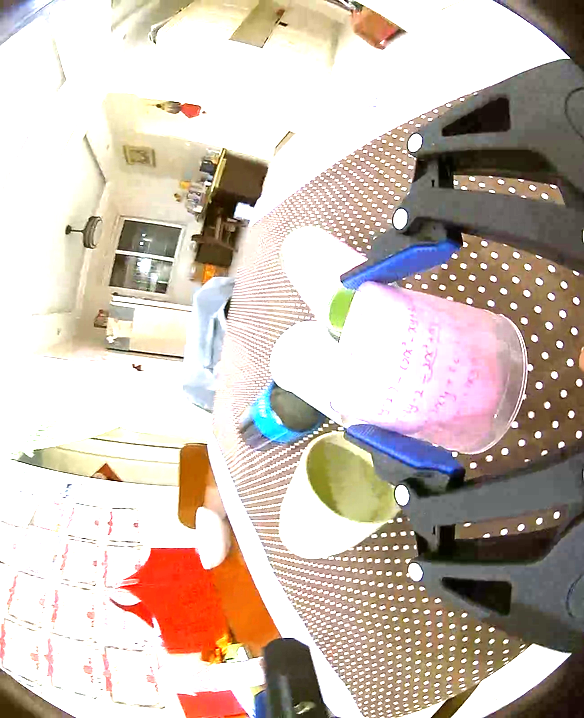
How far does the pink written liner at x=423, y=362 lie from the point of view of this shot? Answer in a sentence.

From where the picture was taken, the pink written liner at x=423, y=362 is about 3.1 inches away.

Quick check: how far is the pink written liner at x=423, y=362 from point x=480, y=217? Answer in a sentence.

The real-world distance between the pink written liner at x=423, y=362 and point x=480, y=217 is approximately 1.9 inches.

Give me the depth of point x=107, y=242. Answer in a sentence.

Relative to the camera, point x=107, y=242 sits at a depth of 159.8 inches.

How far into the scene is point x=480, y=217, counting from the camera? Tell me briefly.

Measured from the camera, point x=480, y=217 is 1.7 inches away.

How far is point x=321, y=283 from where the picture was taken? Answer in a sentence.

Relative to the camera, point x=321, y=283 sits at a depth of 8.0 inches.

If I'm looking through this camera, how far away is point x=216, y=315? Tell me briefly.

The photo places point x=216, y=315 at a depth of 38.5 inches.

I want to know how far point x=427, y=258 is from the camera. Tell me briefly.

The camera depth at point x=427, y=258 is 2.9 inches.

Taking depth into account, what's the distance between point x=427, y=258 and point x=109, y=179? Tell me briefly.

From point x=427, y=258 to point x=109, y=179 it is 221.3 inches.

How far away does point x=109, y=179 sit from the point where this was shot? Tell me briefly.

In camera coordinates, point x=109, y=179 has a depth of 139.9 inches.

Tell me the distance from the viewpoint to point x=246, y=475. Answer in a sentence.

Relative to the camera, point x=246, y=475 sits at a depth of 18.8 inches.

